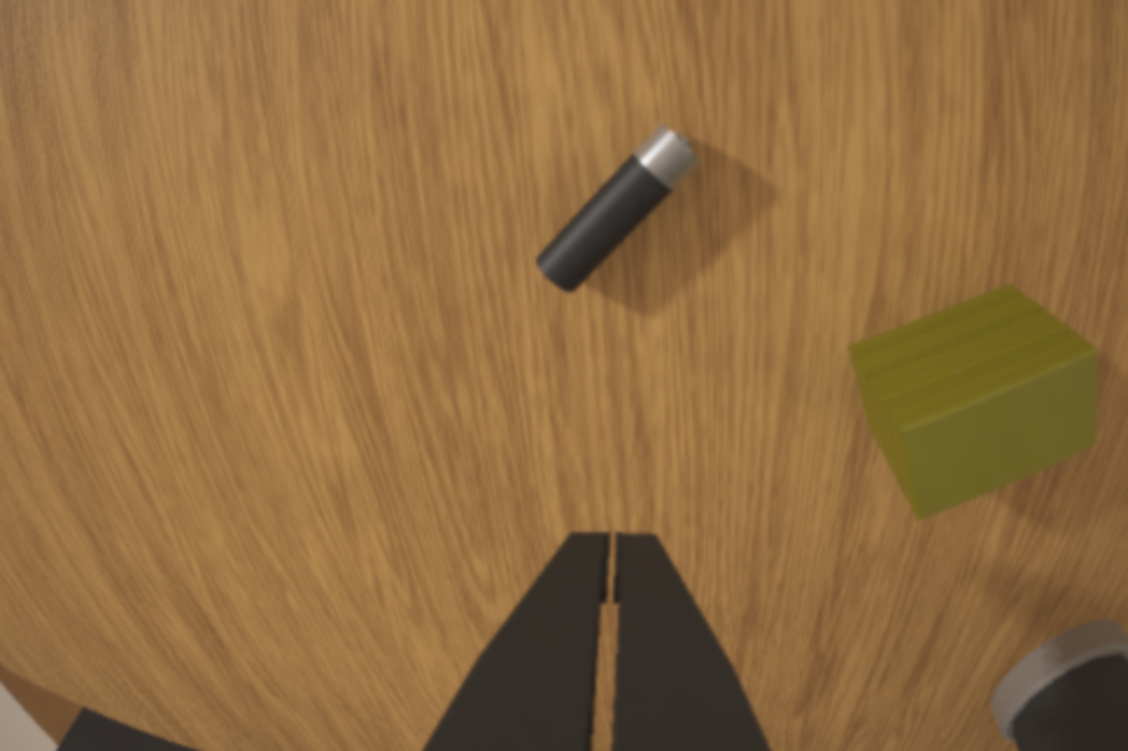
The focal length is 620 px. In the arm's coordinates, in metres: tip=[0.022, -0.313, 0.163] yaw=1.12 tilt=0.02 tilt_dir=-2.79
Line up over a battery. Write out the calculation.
Battery: at (618, 208)
Spot straight below the gripper: (625, 384)
Offset right in the picture ≈ -0.001 m
Offset up in the picture ≈ 0.057 m
Picture right, in the arm's axes = (cos(yaw), sin(yaw)) = (cos(1.12), sin(1.12)) = (0.436, 0.900)
Picture up, in the arm's axes = (-sin(yaw), cos(yaw)) = (-0.900, 0.436)
Move = offset right × picture right + offset up × picture up = -0.001 × (0.436, 0.900) + 0.057 × (-0.900, 0.436) = (-0.052, 0.024) m
Goal = tip + move = (0.022, -0.313) + (-0.052, 0.024) = (-0.030, -0.289) m
Length of the move = √((-0.052)² + 0.024²) = 0.057 m
Lined up before the move (within 0.02 m)? 0.057 ≥ 0.02, so no
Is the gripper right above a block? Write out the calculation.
Block: at (977, 397)
Spot straight below the gripper: (625, 384)
Offset right in the picture ≈ 0.087 m
Offset up in the picture ≈ 0.023 m, ignoring height (the point only appears below the landing spot because of the viewpoint)
Picture right, in the arm's axes = (cos(yaw), sin(yaw)) = (cos(1.12), sin(1.12)) = (0.436, 0.900)
Picture up, in the arm's axes = (-sin(yaw), cos(yaw)) = (-0.900, 0.436)
Move = offset right × picture right + offset up × picture up = 0.087 × (0.436, 0.900) + 0.023 × (-0.900, 0.436) = (0.017, 0.088) m
Goal = tip + move = (0.022, -0.313) + (0.017, 0.088) = (0.039, -0.225) m
Length of the move = √(0.017² + 0.088²) = 0.090 m
Lined up (within 0.02 m)? 0.090 ≥ 0.02, so no
